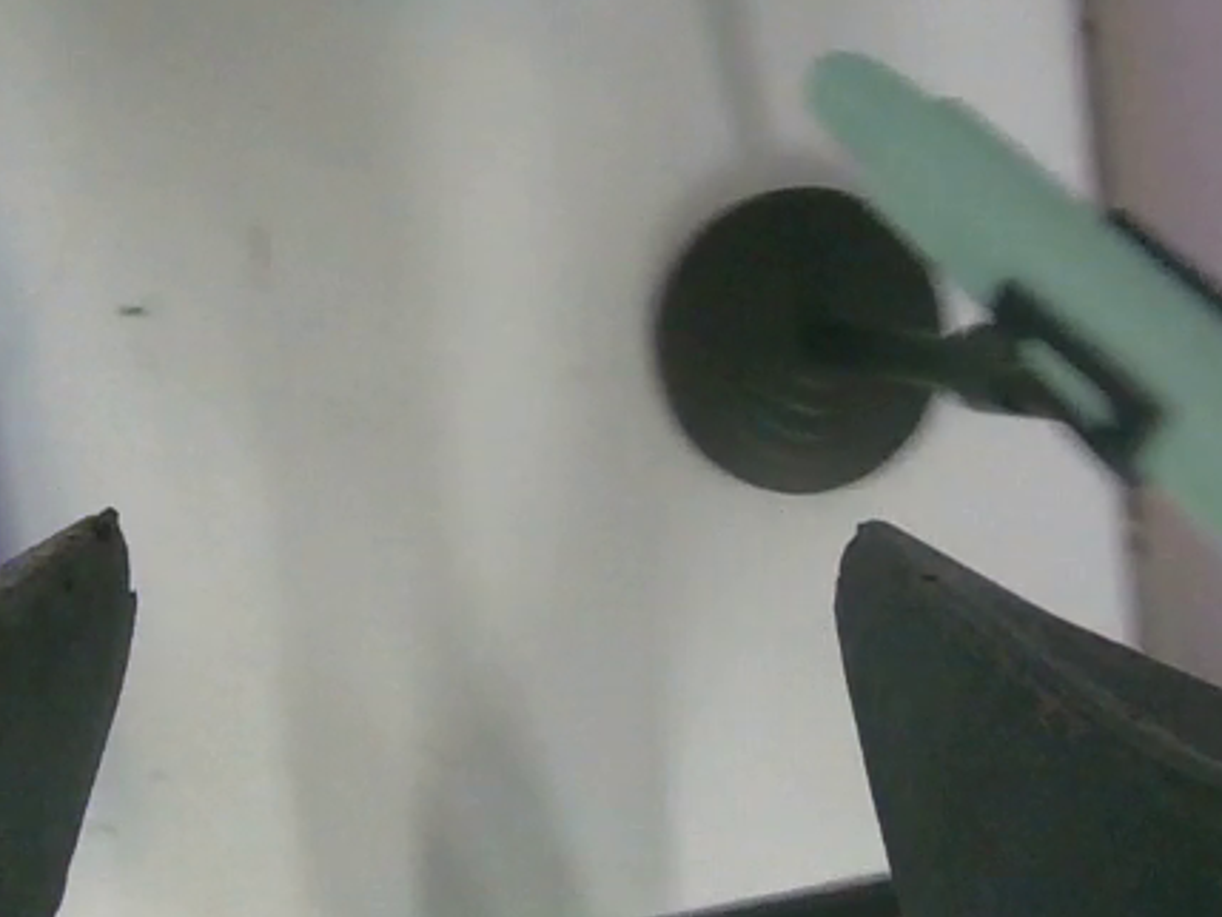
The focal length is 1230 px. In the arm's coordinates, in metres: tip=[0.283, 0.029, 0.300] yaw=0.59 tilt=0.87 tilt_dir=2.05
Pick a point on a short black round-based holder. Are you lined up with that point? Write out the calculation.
Short black round-based holder: pixel (799, 291)
Spot straight below the gripper: (386, 424)
Gap right in the picture ≈ 0.147 m
Gap up in the picture ≈ 0.047 m
Picture right, in the arm's axes = (cos(yaw), sin(yaw)) = (cos(0.59), sin(0.59)) = (0.831, 0.556)
Picture up, in the arm's axes = (-sin(yaw), cos(yaw)) = (-0.556, 0.831)
Move = gap right · picture right + gap up · picture up = 0.147 · (0.831, 0.556) + 0.047 · (-0.556, 0.831) = (0.096, 0.121) m
Target = tip + move = (0.283, 0.029) + (0.096, 0.121) = (0.379, 0.150) m
Length of the move = √(0.096² + 0.121²) = 0.154 m
Lined up (within 0.02 m)? 0.154 ≥ 0.02, so no
